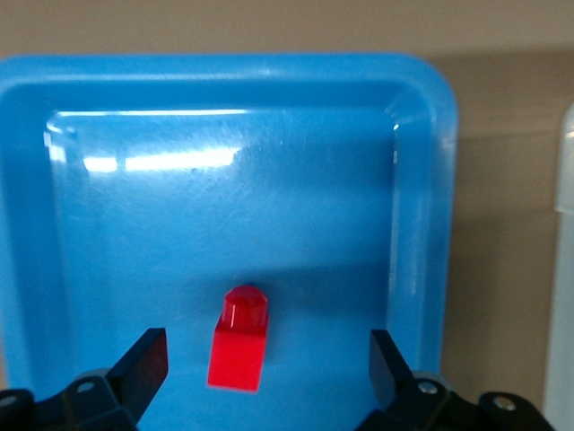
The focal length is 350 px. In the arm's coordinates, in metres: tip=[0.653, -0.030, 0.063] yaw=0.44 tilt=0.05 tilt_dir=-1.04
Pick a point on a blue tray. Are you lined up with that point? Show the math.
Blue tray: at (168, 181)
Going straight down, the gripper lands at: (273, 301)
Error right in the image: about -0.062 m
Error up in the image: about 0.079 m
Image right, in the arm's axes = (cos(yaw), sin(yaw)) = (cos(0.44), sin(0.44)) = (0.905, 0.426)
Image up, in the arm's axes = (-sin(yaw), cos(yaw)) = (-0.426, 0.905)
Move = error right * image right + error up * image up = -0.062 * (0.905, 0.426) + 0.079 * (-0.426, 0.905) = (-0.090, 0.045) m
New position = tip + move = (0.653, -0.030) + (-0.090, 0.045) = (0.563, 0.015) m
Distance to move = sqrt((-0.090)^2 + 0.045^2) = 0.101 m
Lined up (within 0.02 m)? 0.101 >= 0.02, so no
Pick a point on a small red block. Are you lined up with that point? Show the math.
Small red block: at (239, 336)
Going straight down, the gripper lands at: (273, 301)
Error right in the image: about -0.018 m
Error up in the image: about -0.009 m
Image right, in the arm's axes = (cos(yaw), sin(yaw)) = (cos(0.44), sin(0.44)) = (0.905, 0.426)
Image up, in the arm's axes = (-sin(yaw), cos(yaw)) = (-0.426, 0.905)
Move = error right * image right + error up * image up = -0.018 * (0.905, 0.426) + (-0.009) * (-0.426, 0.905) = (-0.012, -0.016) m
New position = tip + move = (0.653, -0.030) + (-0.012, -0.016) = (0.641, -0.046) m
Distance to move = sqrt((-0.012)^2 + (-0.016)^2) = 0.02000 m
Lined up (within 0.02 m)? 0.02000 >= 0.02, so no
